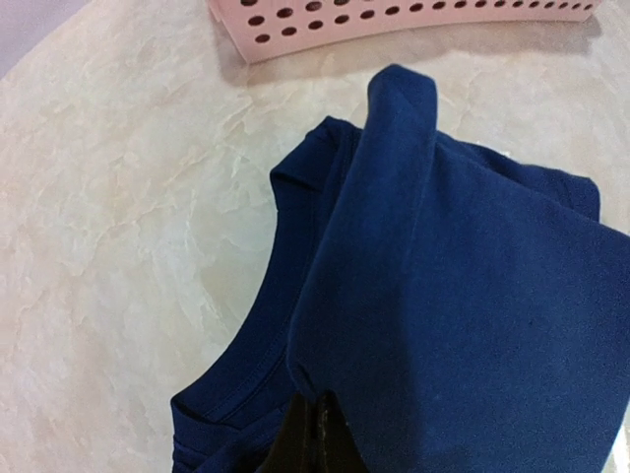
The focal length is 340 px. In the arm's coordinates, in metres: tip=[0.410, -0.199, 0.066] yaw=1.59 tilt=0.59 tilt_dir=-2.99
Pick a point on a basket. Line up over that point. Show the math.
Basket: at (268, 29)
Going straight down, the gripper lands at: (325, 358)
Offset right in the picture ≈ -0.027 m
Offset up in the picture ≈ 0.166 m
Picture right, in the arm's axes = (cos(yaw), sin(yaw)) = (cos(1.59), sin(1.59)) = (-0.019, 1.000)
Picture up, in the arm's axes = (-sin(yaw), cos(yaw)) = (-1.000, -0.019)
Move = offset right × picture right + offset up × picture up = -0.027 × (-0.019, 1.000) + 0.166 × (-1.000, -0.019) = (-0.165, -0.030) m
New position = tip + move = (0.410, -0.199) + (-0.165, -0.030) = (0.245, -0.229) m
Length of the move = √((-0.165)² + (-0.030)²) = 0.168 m
Lined up before the move (within 0.02 m)? 0.168 ≥ 0.02, so no
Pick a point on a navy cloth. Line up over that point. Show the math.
Navy cloth: at (445, 290)
Going straight down, the gripper lands at: (325, 358)
Offset right in the picture ≈ 0.050 m
Offset up in the picture ≈ 0.034 m
Picture right, in the arm's axes = (cos(yaw), sin(yaw)) = (cos(1.59), sin(1.59)) = (-0.019, 1.000)
Picture up, in the arm's axes = (-sin(yaw), cos(yaw)) = (-1.000, -0.019)
Move = offset right × picture right + offset up × picture up = 0.050 × (-0.019, 1.000) + 0.034 × (-1.000, -0.019) = (-0.035, 0.049) m
New position = tip + move = (0.410, -0.199) + (-0.035, 0.049) = (0.375, -0.150) m
Length of the move = √((-0.035)² + 0.049²) = 0.060 m
Lined up before the move (within 0.02 m)? 0.060 ≥ 0.02, so no
